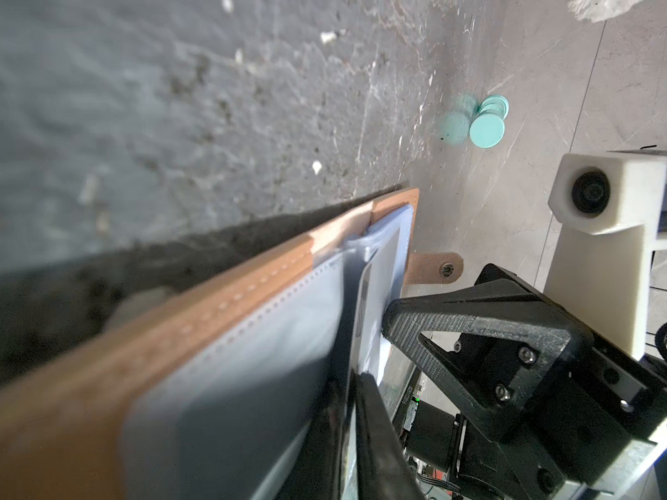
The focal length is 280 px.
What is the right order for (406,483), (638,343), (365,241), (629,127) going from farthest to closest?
(629,127), (638,343), (365,241), (406,483)

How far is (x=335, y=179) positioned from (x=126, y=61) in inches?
2.04

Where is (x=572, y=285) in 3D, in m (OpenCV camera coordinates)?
(0.124, 0.017, 0.137)

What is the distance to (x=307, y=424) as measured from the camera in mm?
81

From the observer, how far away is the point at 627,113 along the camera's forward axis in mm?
485

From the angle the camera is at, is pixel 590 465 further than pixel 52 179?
Yes

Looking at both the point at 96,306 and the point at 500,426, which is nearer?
the point at 96,306

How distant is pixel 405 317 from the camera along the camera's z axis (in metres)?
0.129

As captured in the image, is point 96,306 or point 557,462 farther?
point 557,462

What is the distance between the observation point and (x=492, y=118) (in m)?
0.359

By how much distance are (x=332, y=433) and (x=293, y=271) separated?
0.133ft

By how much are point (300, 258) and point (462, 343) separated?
5.26 inches

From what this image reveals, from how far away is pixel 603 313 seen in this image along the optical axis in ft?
0.405

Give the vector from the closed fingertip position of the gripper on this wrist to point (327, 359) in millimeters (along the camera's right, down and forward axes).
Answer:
(-6, -16, -10)

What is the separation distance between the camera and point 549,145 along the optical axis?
0.545m

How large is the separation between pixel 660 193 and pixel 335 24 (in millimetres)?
134

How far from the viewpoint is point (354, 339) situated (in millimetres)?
90

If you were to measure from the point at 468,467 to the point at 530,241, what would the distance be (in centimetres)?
44.8

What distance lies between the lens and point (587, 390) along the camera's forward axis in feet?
0.400

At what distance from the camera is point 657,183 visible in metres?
0.098

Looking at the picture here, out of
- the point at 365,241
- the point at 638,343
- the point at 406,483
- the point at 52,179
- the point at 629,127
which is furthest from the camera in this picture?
the point at 629,127

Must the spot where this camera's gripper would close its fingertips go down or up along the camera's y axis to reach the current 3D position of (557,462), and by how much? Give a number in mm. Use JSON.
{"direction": "down", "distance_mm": 38}

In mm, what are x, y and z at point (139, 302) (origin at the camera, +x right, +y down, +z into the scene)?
(-25, 6, 39)

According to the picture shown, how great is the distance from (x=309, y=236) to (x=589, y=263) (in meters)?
0.144

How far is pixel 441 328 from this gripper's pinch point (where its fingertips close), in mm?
57

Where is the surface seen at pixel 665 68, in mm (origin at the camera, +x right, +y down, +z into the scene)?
(601, -307, 454)

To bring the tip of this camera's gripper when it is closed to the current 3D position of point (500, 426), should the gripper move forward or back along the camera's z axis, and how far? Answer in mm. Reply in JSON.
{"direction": "forward", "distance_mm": 38}
